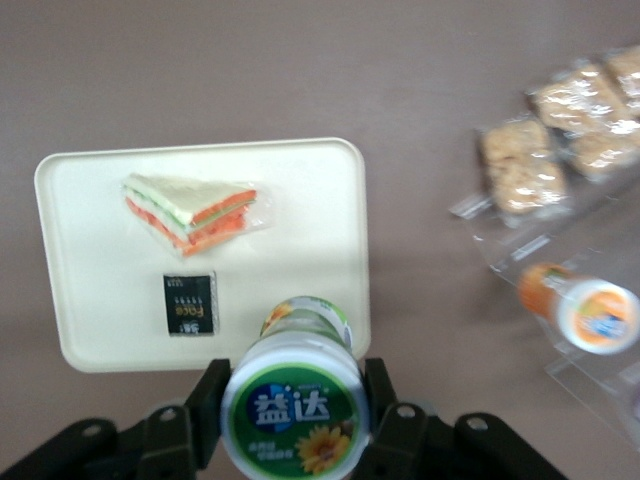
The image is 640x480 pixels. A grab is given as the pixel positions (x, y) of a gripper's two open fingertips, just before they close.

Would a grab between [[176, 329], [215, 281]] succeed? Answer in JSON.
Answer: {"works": false, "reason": "finger_hits_object"}

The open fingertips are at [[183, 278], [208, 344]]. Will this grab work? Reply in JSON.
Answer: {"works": false, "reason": "finger_hits_object"}

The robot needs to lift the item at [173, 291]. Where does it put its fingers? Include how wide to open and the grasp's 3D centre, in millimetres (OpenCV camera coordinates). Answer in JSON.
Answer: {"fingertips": [[160, 302], [231, 307]], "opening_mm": 87, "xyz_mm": [-156, 78, 467]}

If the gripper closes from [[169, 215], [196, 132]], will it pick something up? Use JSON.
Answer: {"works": false, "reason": "finger_hits_object"}

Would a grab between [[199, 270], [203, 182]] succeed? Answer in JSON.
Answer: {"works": true}

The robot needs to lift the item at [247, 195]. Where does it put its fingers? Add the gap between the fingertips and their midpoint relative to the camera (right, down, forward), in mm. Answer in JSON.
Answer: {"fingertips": [[164, 261], [184, 176]], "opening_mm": 87, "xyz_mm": [-148, -20, 380]}

